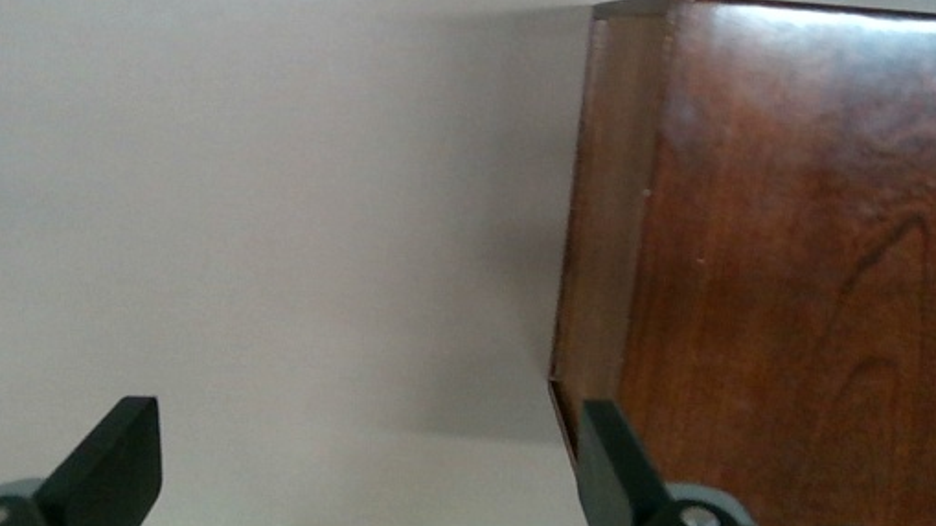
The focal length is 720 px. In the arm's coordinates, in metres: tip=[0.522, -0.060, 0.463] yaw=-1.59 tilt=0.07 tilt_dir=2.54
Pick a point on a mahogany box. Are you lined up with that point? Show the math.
Mahogany box: at (797, 271)
Where the gripper would land: (424, 159)
Error right in the image ≈ 0.225 m
Error up in the image ≈ -0.042 m
Image right, in the arm's axes = (cos(yaw), sin(yaw)) = (cos(-1.59), sin(-1.59)) = (-0.019, -1.000)
Image up, in the arm's axes = (-sin(yaw), cos(yaw)) = (1.000, -0.019)
Move = error right · image right + error up · image up = 0.225 · (-0.019, -1.000) + (-0.042) · (1.000, -0.019) = (-0.046, -0.224) m
New position = tip + move = (0.522, -0.060) + (-0.046, -0.224) = (0.476, -0.284) m
Distance to move = √((-0.046)² + (-0.224)²) = 0.229 m
Lined up (within 0.02 m)? 0.229 ≥ 0.02, so no
